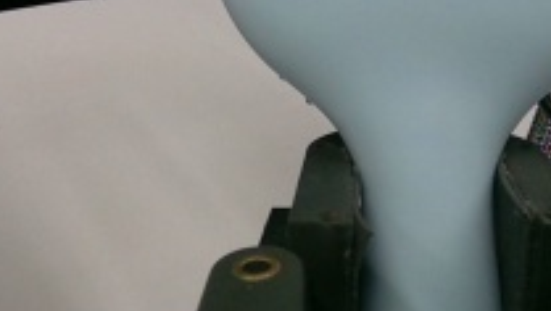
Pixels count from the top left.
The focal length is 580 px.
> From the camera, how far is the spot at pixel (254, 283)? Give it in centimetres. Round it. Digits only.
7
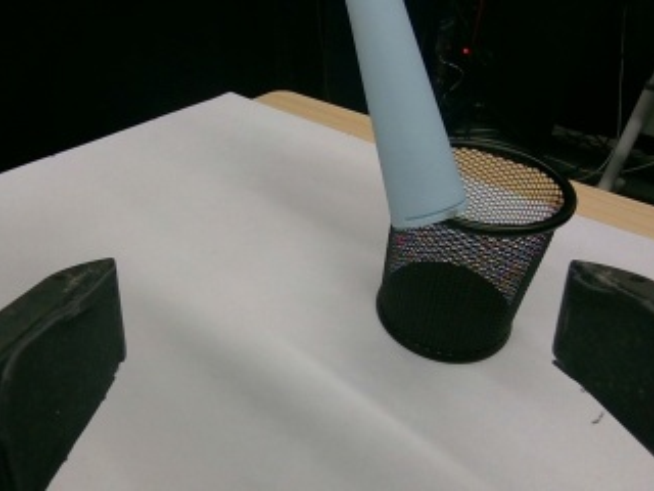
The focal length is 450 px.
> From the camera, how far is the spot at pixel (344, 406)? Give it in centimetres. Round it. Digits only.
23
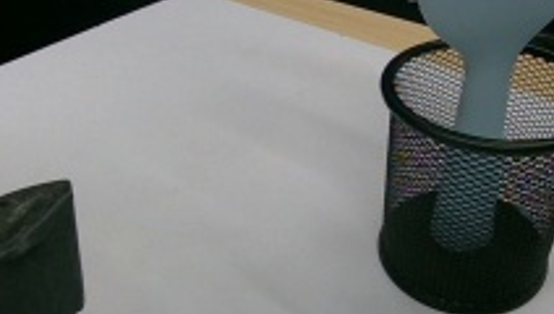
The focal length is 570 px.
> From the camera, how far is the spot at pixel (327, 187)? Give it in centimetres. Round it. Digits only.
34
